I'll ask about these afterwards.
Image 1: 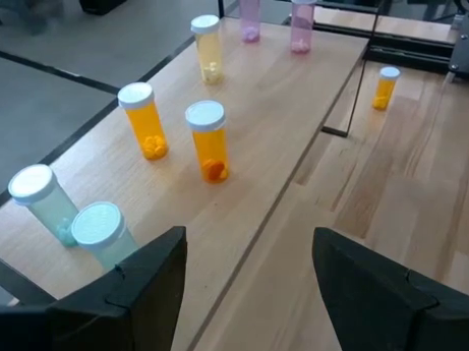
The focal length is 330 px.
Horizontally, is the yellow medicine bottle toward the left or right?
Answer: left
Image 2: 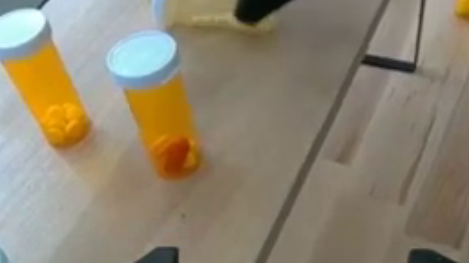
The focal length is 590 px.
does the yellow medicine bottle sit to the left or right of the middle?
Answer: left
